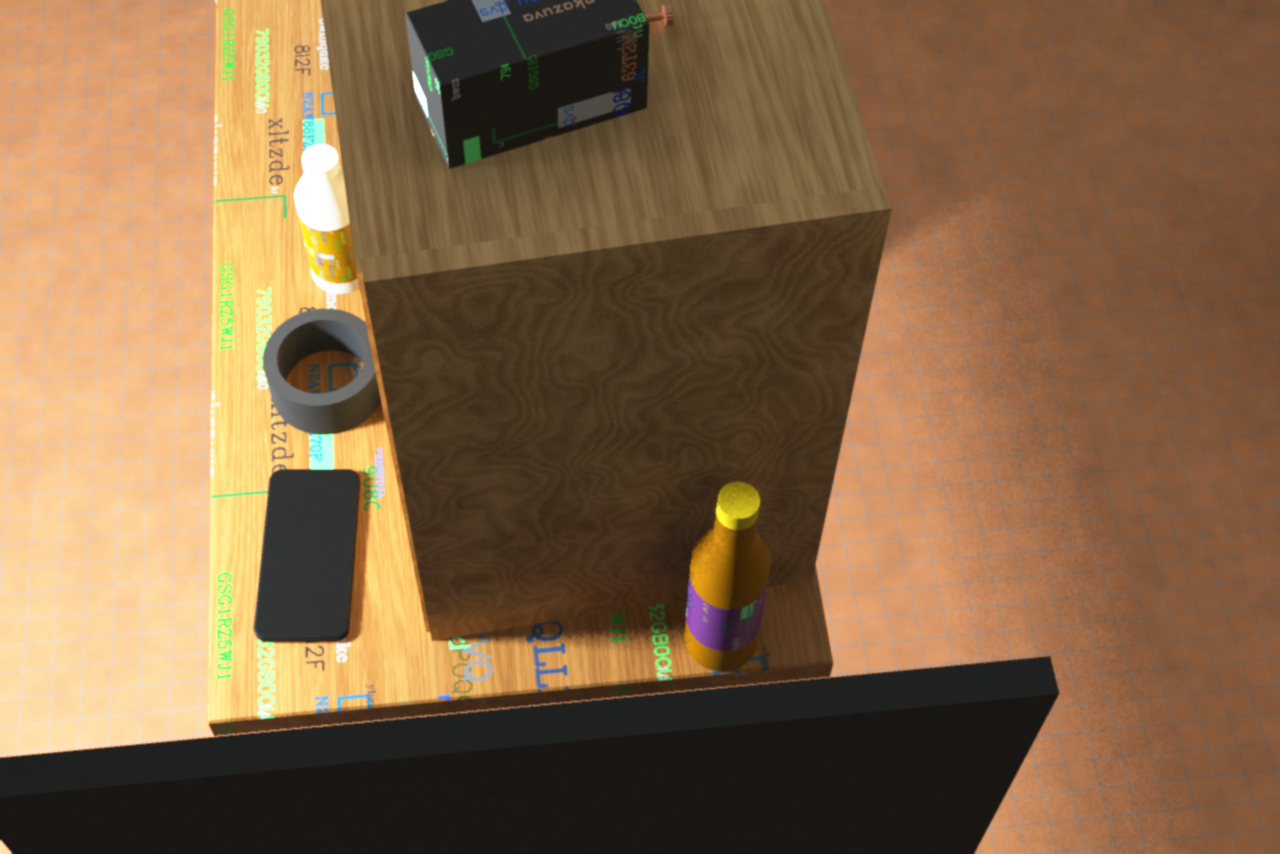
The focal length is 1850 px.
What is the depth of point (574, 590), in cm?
146.9
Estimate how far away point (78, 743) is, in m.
2.39
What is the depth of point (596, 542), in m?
1.41
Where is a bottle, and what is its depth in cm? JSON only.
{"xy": [326, 220], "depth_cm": 158.4}
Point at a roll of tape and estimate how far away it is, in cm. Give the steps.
Position in the image: (307, 342)
Edge pixels: (308, 311), (331, 434)
Size in the image = √((331 - 308)² + (434 - 311)²) = 125 px
Actual size ≈ 11.0 cm
Depth = focal length · actual size / size in the image = 1850 · 11.0 / 125 = 162.8 cm
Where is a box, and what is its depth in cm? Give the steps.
Position in the image: (524, 70)
Edge pixels: (416, 93), (648, 27)
Size in the image = √((648 - 416)² + (93 - 27)²) = 241 px
Actual size ≈ 14.7 cm
Depth = focal length · actual size / size in the image = 1850 · 14.7 / 241 = 112.8 cm
